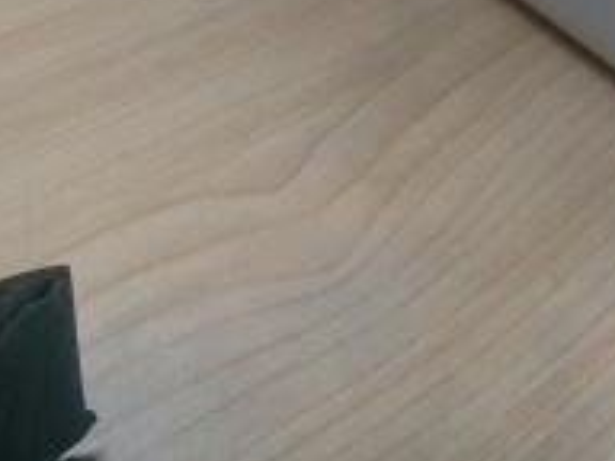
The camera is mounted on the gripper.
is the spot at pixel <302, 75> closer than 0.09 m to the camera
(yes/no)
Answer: No.
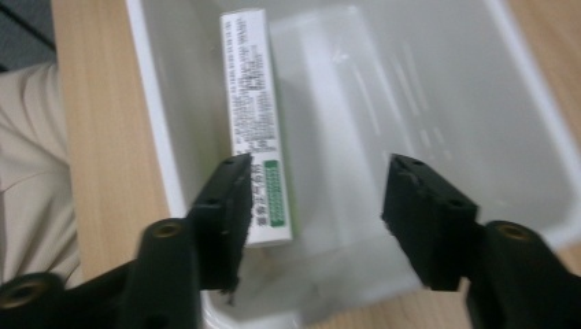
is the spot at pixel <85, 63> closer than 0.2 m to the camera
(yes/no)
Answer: No.
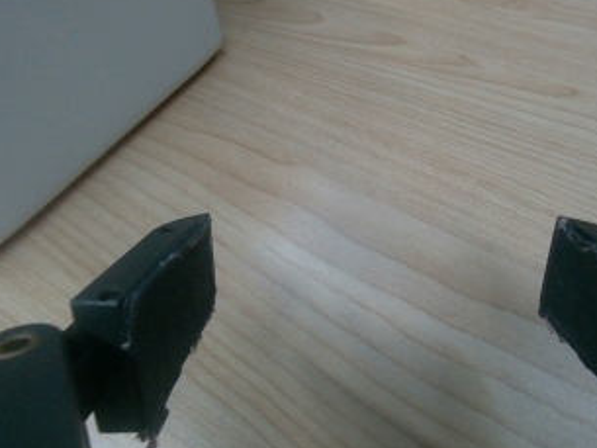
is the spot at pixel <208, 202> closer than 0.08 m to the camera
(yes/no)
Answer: No.
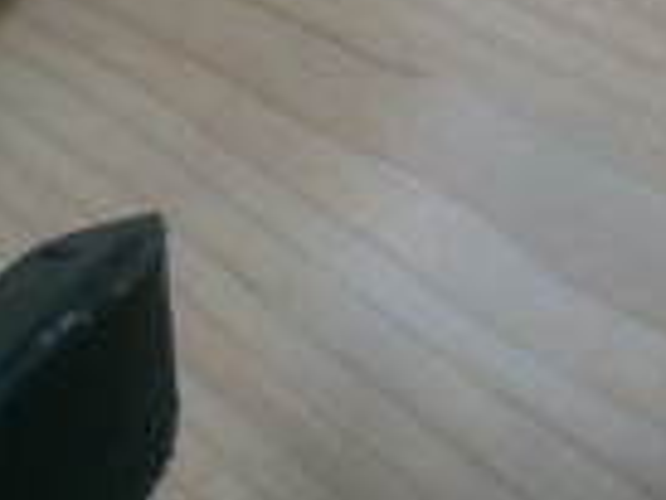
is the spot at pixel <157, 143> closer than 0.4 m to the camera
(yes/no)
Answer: Yes.
